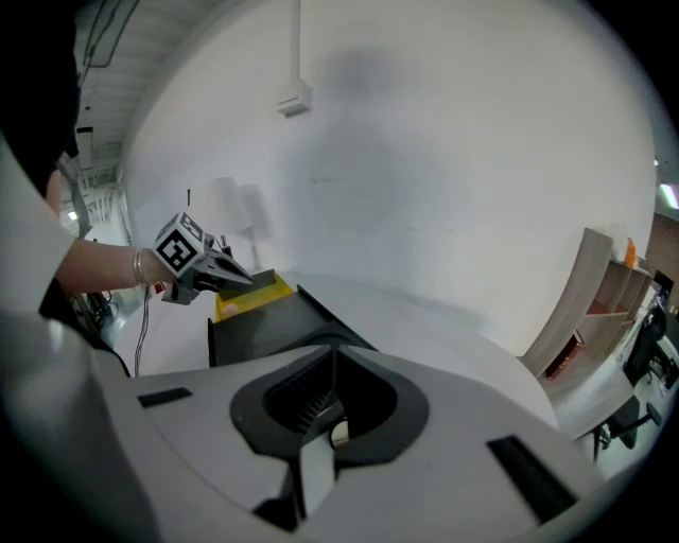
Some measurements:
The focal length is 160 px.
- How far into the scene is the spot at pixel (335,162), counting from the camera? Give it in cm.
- ~40.4 cm.
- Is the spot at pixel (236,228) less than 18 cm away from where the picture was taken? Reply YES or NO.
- NO.
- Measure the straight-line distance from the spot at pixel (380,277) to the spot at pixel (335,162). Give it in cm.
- ~36.9 cm.
